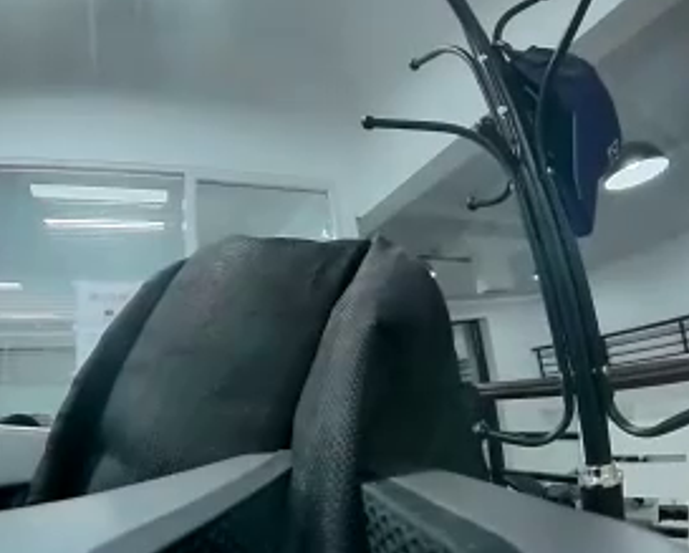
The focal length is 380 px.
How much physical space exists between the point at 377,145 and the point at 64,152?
183.6 cm

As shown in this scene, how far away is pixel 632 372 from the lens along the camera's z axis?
1.065m

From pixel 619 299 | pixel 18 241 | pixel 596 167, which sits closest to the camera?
pixel 596 167

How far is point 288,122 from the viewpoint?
235.7 cm

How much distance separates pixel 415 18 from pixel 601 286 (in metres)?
5.817

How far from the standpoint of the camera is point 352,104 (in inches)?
103.51

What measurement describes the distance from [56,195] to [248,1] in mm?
1536

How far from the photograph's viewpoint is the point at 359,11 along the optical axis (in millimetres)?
2168

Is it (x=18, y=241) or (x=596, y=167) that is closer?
(x=596, y=167)

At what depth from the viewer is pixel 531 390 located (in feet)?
4.889

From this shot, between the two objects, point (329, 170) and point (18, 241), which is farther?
point (329, 170)

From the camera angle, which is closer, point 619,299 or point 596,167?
point 596,167

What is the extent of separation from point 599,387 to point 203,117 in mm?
2305

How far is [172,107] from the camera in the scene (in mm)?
1996

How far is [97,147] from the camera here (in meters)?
1.747

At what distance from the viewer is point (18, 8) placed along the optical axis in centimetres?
137.4

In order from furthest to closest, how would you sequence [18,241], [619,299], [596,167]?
[619,299]
[18,241]
[596,167]

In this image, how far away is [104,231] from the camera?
1.762m

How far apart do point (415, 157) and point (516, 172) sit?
70.06 inches

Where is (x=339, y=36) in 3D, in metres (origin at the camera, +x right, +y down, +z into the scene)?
(-0.019, -1.585, 2.280)

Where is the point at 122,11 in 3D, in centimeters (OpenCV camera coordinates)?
(-121.0, -147.2, 165.8)

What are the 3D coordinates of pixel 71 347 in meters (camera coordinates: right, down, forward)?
(-1.262, 0.334, 1.520)

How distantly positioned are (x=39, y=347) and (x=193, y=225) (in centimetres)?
97.9
